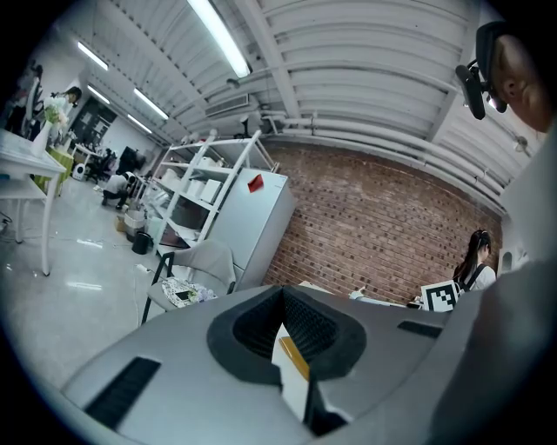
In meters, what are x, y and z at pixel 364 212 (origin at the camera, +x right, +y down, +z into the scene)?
(0.987, -0.084, 1.396)

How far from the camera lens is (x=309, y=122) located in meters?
1.494

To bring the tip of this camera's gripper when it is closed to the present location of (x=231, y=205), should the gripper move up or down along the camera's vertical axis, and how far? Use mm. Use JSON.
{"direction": "up", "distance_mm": 190}

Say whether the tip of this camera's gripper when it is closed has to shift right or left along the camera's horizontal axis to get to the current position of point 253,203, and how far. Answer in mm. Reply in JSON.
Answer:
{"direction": "left", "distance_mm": 245}

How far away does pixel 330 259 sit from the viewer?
1381mm

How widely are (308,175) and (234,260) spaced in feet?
4.756

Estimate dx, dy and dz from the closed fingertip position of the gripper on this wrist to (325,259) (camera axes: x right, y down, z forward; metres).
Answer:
(0.493, 0.397, 1.291)

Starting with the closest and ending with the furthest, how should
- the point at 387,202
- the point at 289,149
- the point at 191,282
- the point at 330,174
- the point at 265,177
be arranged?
the point at 191,282
the point at 265,177
the point at 387,202
the point at 330,174
the point at 289,149

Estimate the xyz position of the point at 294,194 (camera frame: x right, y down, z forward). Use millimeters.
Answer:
(191, -347, 1763)

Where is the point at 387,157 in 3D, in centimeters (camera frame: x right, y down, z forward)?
(150.7, -87.3, 144.1)

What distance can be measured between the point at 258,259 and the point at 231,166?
176.1cm

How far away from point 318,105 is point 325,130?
1.576ft

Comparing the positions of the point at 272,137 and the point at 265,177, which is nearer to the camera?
the point at 265,177

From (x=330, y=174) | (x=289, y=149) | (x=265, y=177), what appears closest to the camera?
(x=265, y=177)

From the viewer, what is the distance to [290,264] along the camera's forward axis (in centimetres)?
151.0

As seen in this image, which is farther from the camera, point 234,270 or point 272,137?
point 272,137

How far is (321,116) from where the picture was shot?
5.686 feet

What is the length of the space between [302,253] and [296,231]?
0.908 ft

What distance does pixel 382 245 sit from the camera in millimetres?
1226

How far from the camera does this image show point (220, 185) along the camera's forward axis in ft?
4.519

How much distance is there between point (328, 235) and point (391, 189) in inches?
39.75

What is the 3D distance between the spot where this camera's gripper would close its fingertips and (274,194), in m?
1.029

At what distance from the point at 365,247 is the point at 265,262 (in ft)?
3.644

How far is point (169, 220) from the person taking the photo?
155.0 centimetres

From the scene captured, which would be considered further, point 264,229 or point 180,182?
point 180,182

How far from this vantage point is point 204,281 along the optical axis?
1.112 meters

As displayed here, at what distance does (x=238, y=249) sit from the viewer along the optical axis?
1.063 metres
